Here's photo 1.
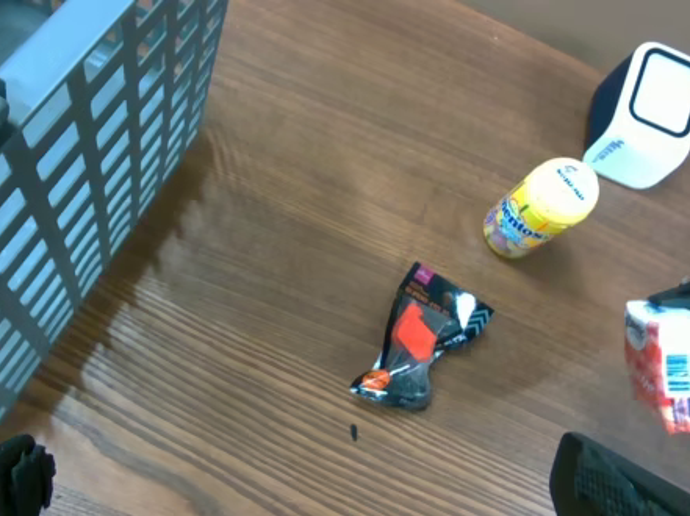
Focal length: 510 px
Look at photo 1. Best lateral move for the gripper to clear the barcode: left.
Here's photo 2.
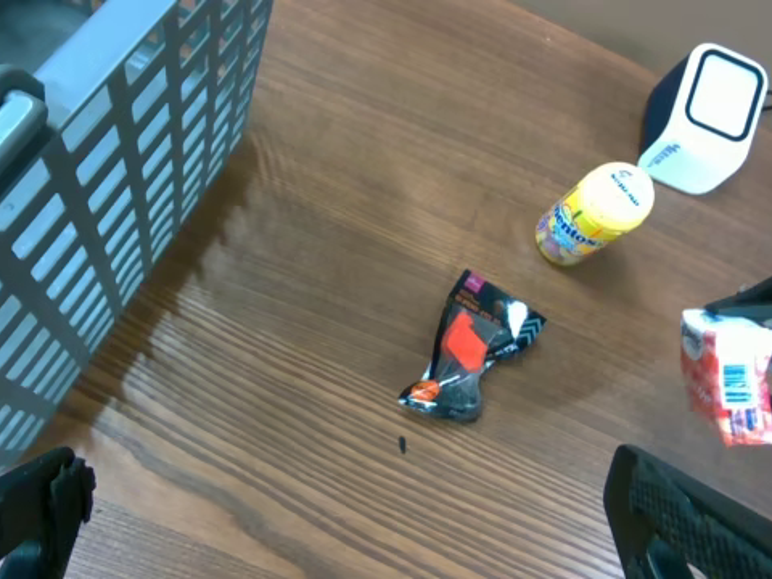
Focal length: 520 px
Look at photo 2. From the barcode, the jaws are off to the left as seen in the photo.
